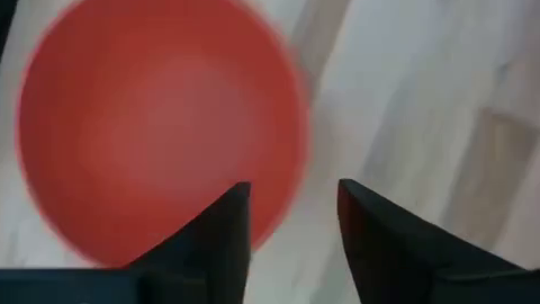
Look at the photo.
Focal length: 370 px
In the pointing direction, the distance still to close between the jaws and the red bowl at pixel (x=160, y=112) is 13 cm.
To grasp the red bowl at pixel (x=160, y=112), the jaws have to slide left.
